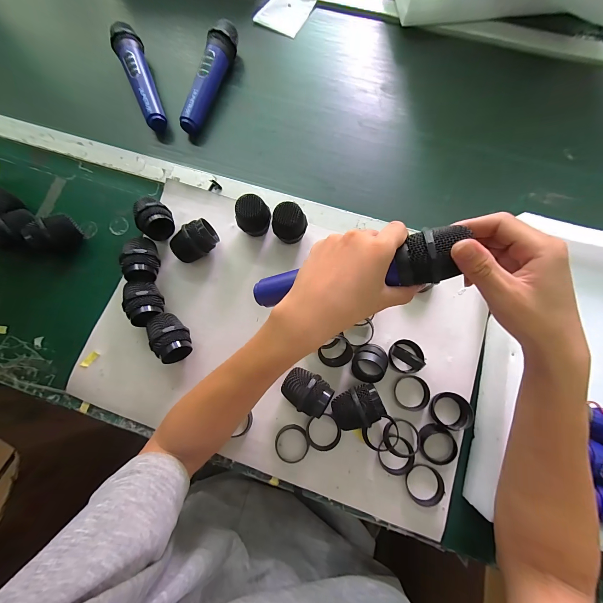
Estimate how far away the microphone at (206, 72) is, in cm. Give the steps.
Edge pixels: (229, 21), (191, 137)
True size across the view: about 20.7 cm
Apparent size = sqrt((229 - 191)^2 + (137 - 21)^2) = 122 px
Focal length: about 280 px
Depth = focal length * true size / apparent size = 280 * 20.7 / 122 = 47.5 cm
